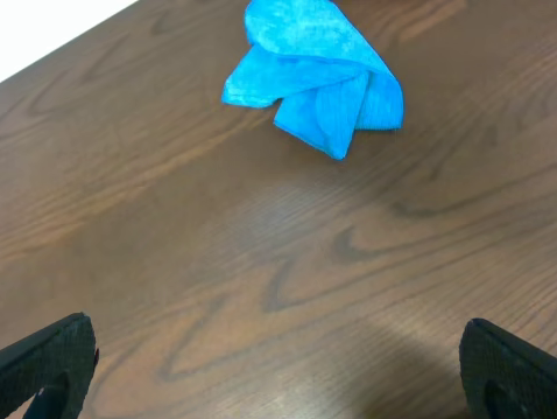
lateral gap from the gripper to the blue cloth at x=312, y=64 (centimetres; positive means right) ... 4.5
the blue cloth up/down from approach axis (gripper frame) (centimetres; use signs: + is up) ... 3.8
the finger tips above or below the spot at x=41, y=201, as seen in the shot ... below
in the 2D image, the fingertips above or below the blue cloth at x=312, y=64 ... below
